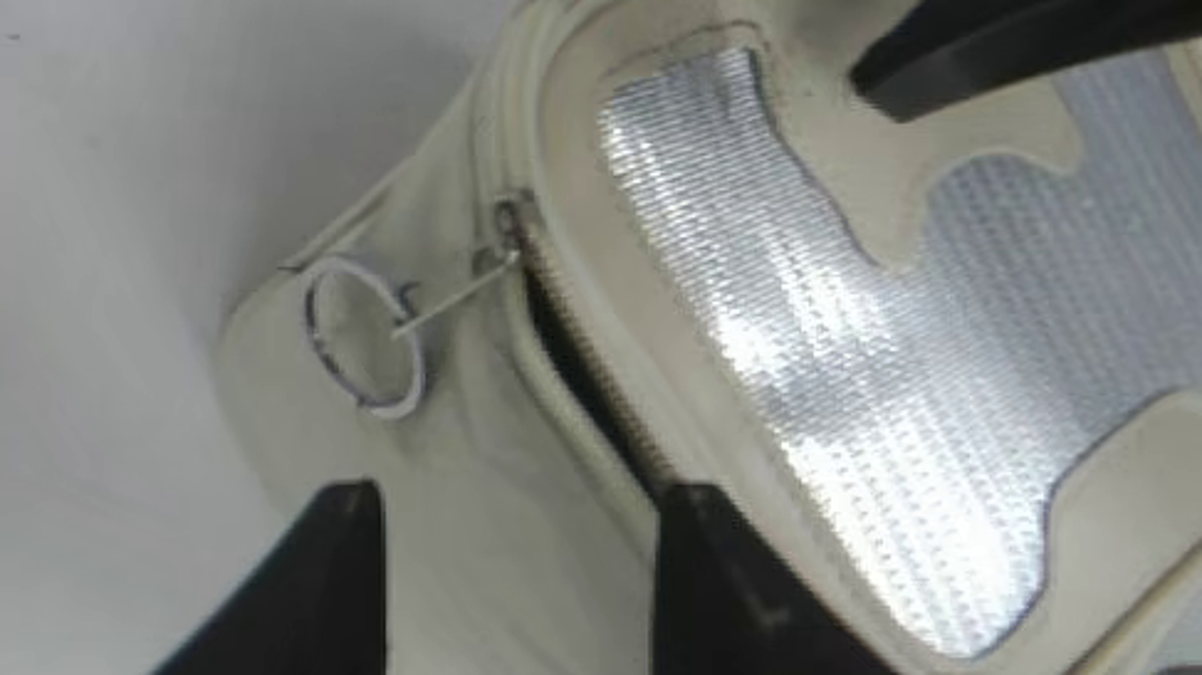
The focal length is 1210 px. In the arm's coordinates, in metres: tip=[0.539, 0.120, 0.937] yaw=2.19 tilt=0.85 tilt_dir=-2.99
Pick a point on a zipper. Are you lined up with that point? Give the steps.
Zipper: at (582, 386)
Spot straight below the gripper: (141, 650)
Error right in the picture ~ 0.032 m
Error up in the picture ~ 0.033 m
Picture right, in the arm's axes = (cos(yaw), sin(yaw)) = (cos(2.19), sin(2.19)) = (-0.580, 0.814)
Picture up, in the arm's axes = (-sin(yaw), cos(yaw)) = (-0.814, -0.580)
Move = error right * picture right + error up * picture up = 0.032 * (-0.580, 0.814) + 0.033 * (-0.814, -0.580) = (-0.045, 0.007) m
Goal = tip + move = (0.539, 0.120) + (-0.045, 0.007) = (0.494, 0.127) m
Distance to move = sqrt((-0.045)**2 + 0.007**2) = 0.046 m
Lined up (within 0.02 m)? 0.046 >= 0.02, so no
